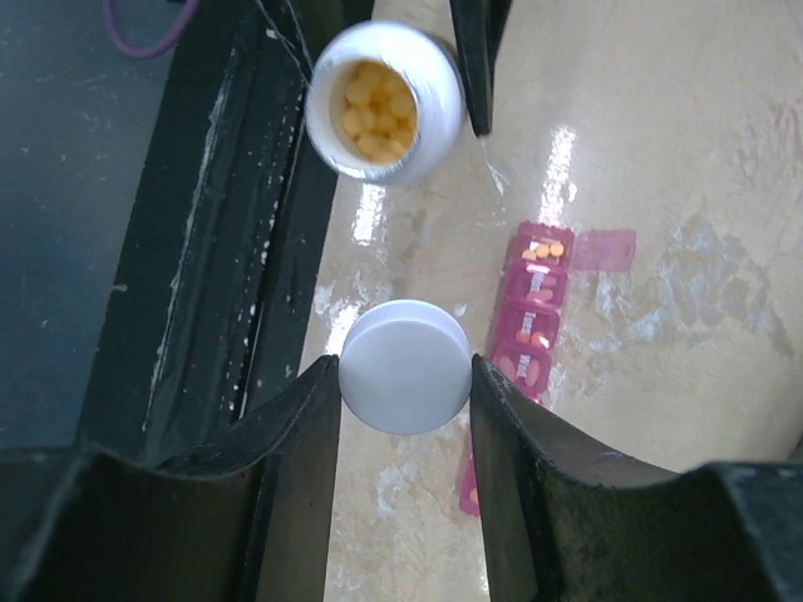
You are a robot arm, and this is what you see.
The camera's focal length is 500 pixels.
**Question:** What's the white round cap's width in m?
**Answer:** 0.037 meters

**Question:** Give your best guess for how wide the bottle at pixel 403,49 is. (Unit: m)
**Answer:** 0.048 meters

